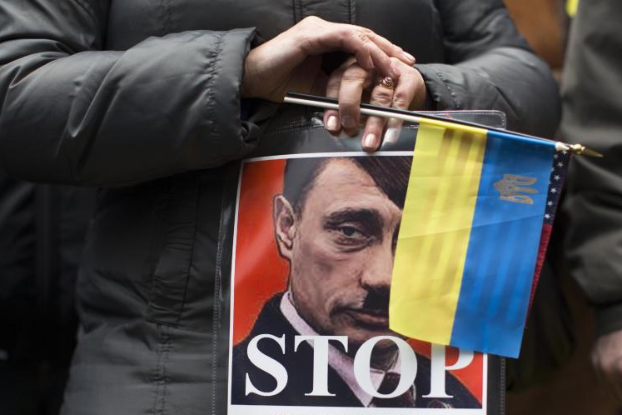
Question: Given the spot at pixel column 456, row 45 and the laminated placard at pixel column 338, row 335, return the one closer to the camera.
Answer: laminated placard at pixel column 338, row 335

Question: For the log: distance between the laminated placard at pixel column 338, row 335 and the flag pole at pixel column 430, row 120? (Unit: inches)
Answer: 7.2

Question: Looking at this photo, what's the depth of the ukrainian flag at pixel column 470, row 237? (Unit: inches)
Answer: 42.9

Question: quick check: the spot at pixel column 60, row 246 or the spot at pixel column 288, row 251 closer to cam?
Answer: spot at pixel column 288, row 251

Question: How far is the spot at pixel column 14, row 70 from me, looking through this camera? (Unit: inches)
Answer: 42.8

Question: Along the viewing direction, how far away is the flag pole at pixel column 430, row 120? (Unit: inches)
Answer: 42.5

